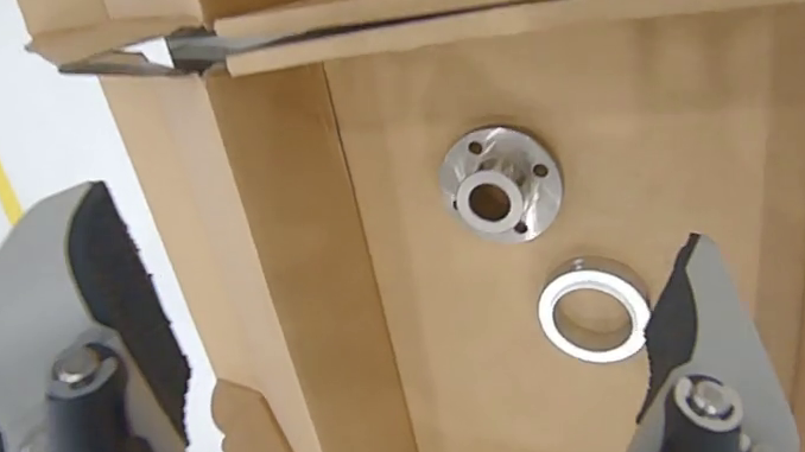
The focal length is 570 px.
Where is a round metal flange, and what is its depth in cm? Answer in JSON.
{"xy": [504, 186], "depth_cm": 23.6}
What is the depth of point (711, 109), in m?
0.21
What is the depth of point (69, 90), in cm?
135.1
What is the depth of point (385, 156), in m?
0.28
